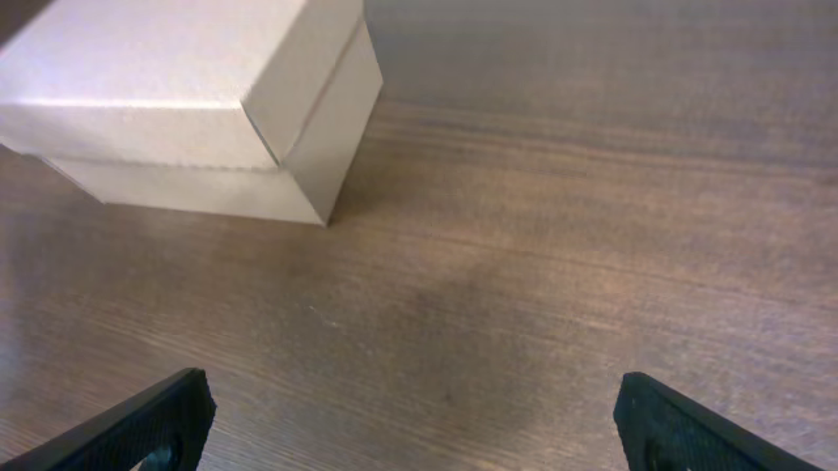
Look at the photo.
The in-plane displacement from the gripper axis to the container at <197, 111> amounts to 98 mm left and 43 mm up.
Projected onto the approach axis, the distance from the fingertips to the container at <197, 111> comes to 122 mm.
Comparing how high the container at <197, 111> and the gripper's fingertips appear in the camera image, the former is higher.
